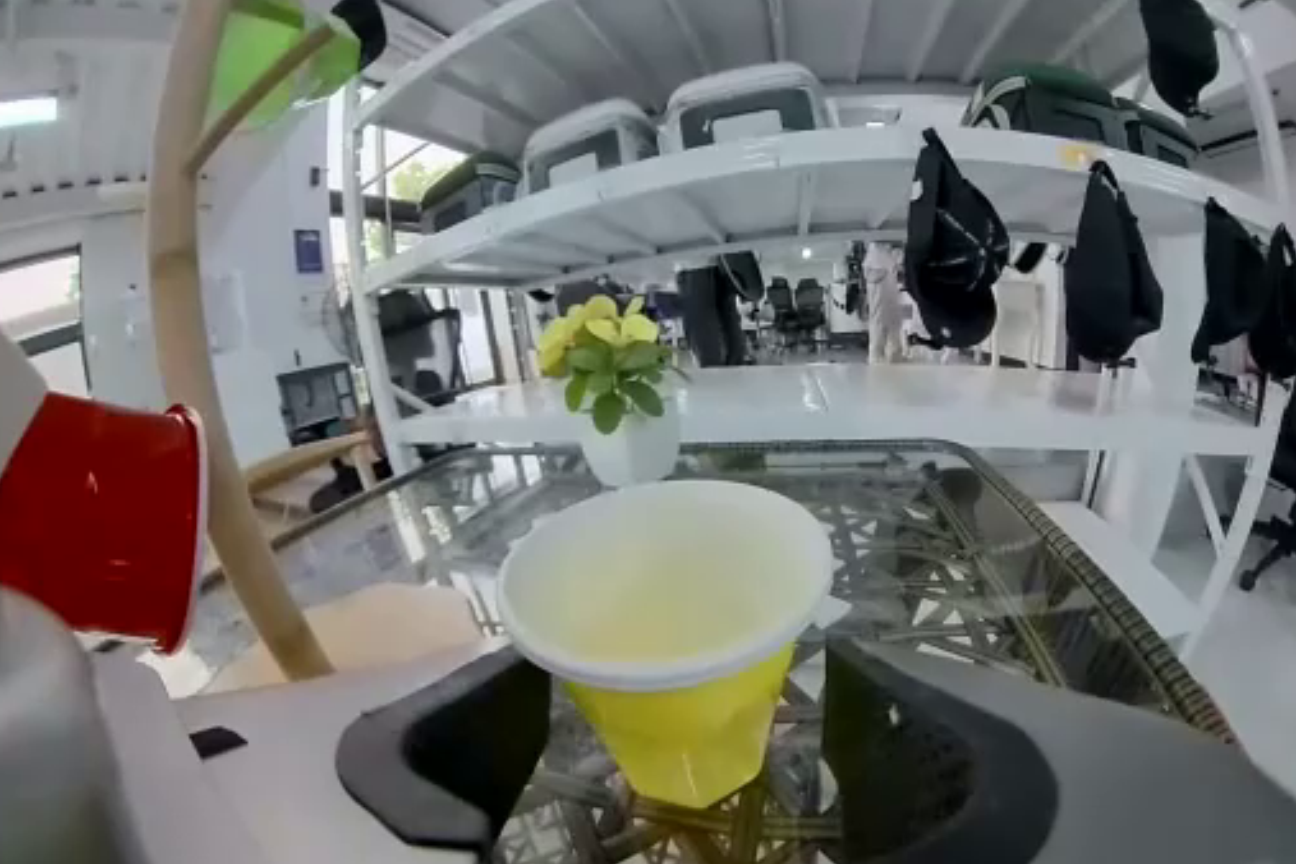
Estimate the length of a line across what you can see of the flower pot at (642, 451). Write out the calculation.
Physical size ≈ 8.0 cm
Edges: (585, 454), (678, 438)
Size in pixels = √((678 - 585)² + (454 - 438)²) = 94 px
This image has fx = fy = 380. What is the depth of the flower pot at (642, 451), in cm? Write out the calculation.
Distance from the camera = focal length × physical size / size in pixels = 380 × 8.0 / 94 = 32.3 cm
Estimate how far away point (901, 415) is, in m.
0.511
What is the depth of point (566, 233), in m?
0.686
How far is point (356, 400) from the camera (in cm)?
318.7
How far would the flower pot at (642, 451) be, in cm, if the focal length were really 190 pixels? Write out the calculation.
Distance from the camera = focal length × physical size / size in pixels = 190 × 8.0 / 94 = 16.2 cm
